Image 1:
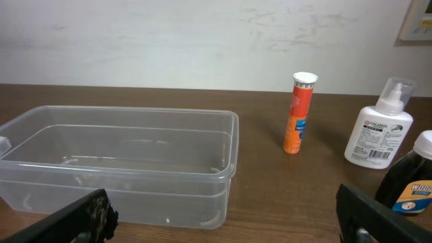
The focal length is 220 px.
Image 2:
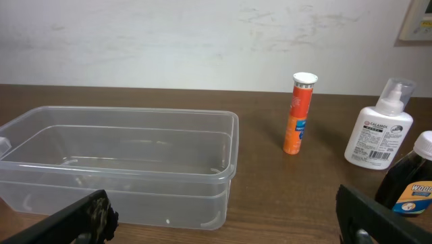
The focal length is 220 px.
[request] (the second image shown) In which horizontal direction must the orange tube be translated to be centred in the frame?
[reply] left
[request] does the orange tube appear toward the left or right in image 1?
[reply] right
